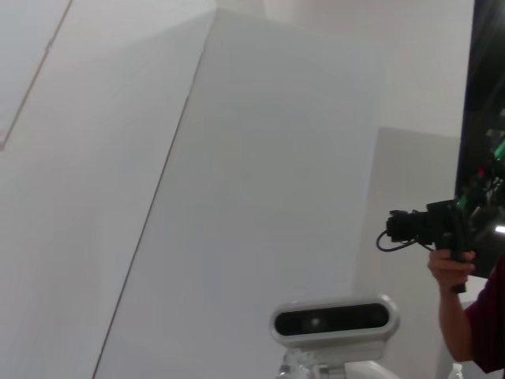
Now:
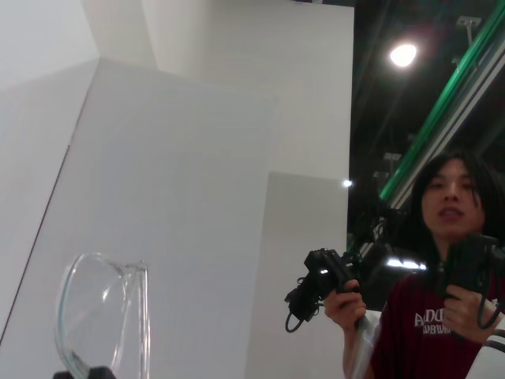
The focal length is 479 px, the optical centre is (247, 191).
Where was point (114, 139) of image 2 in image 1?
[228, 90]
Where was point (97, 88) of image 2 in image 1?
[214, 40]
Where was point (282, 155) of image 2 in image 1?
[388, 109]
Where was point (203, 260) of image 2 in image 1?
[310, 210]
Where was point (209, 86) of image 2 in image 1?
[322, 36]
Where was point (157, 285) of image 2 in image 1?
[265, 230]
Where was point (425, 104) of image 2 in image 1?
out of view
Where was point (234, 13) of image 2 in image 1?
out of view
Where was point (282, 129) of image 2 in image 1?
[389, 82]
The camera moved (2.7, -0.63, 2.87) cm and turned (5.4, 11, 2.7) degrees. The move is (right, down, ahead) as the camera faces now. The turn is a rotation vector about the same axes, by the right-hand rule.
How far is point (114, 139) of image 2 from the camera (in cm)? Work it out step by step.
Same point in image 1: (228, 90)
Lens distortion: small
With the camera's turn undone = (228, 90) rotated by (-5.4, -11, -2.7) degrees = (131, 138)
Disparity in x = 131 - 114 = 17 px
Pixels from centre = 131 - 247 = -116 px
Depth = (focal length * move right - pixels from centre * move ahead) / disparity = (479 * 2.7 - (-116) * 2.87) / 17 = (1293.3 - (-332.92)) / 17 = 1626.22 / 17 = 95.7 cm
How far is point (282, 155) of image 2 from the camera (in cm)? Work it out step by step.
Same point in image 1: (388, 109)
Lens distortion: small
With the camera's turn undone = (388, 109) rotated by (-5.4, -11, -2.7) degrees = (288, 153)
Disparity in x = 288 - 282 = 6 px, too small to triangulate
Depth: about 217.7 cm
